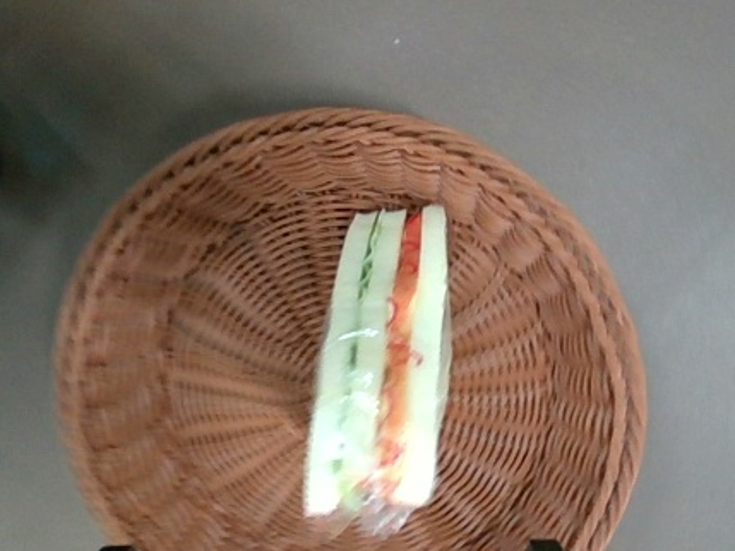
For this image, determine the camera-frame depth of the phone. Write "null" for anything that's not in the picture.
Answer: null
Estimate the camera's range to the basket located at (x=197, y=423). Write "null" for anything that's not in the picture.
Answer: The basket located at (x=197, y=423) sits about 0.382 m away.
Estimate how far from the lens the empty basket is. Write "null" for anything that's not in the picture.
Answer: null
